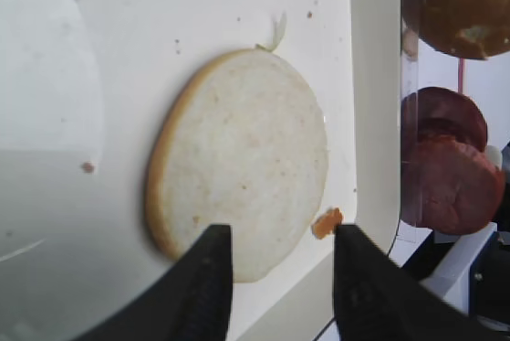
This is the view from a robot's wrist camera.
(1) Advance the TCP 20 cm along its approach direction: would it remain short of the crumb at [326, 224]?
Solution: No
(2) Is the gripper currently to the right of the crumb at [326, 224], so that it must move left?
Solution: No
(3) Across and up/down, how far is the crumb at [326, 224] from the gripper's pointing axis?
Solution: Right by 2.5 cm and down by 5.5 cm
